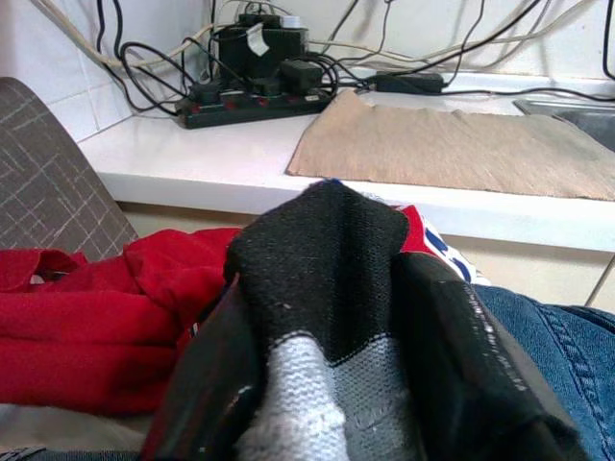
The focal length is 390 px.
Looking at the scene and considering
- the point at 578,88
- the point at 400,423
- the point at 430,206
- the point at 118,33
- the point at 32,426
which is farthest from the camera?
the point at 578,88

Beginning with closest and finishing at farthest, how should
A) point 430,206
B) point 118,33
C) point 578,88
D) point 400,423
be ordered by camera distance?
1. point 400,423
2. point 430,206
3. point 118,33
4. point 578,88

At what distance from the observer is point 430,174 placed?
1.467 feet

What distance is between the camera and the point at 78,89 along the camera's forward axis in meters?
0.476

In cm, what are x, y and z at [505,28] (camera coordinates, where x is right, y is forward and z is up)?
(38.7, 76.7, 40.5)

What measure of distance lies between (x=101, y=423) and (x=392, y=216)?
0.211m

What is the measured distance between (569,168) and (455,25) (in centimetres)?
47.0

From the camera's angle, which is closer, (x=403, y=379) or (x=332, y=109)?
(x=403, y=379)

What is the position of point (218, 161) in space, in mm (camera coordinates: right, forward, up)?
(-117, 491, 88)

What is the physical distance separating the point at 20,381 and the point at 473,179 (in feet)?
1.419

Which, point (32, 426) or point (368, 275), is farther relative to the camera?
point (32, 426)

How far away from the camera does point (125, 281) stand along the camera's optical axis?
270 mm

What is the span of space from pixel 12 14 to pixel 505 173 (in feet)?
1.790

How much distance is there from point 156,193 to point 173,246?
0.176 metres

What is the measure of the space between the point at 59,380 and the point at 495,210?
14.94 inches

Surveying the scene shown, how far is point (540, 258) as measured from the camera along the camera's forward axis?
422mm

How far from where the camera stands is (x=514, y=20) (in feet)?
2.479

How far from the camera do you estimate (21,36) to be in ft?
1.287

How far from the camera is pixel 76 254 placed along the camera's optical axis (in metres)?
0.357

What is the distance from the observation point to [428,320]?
0.238ft

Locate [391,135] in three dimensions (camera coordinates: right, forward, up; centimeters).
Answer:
(11.5, 55.8, 13.8)

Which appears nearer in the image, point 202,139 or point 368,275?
point 368,275

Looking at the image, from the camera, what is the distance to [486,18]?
30.36 inches
